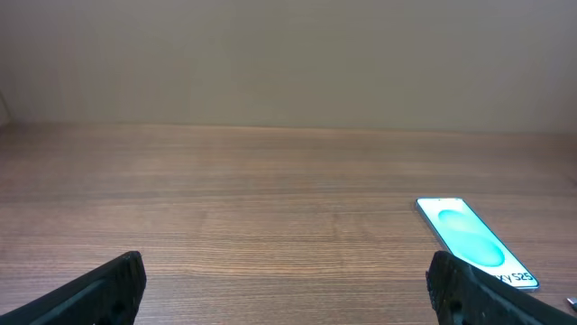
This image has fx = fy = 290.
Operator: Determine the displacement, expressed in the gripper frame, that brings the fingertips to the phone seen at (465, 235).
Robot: 0.216 metres right, 0.162 metres down, 0.210 metres forward.
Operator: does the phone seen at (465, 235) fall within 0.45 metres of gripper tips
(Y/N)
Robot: Y.
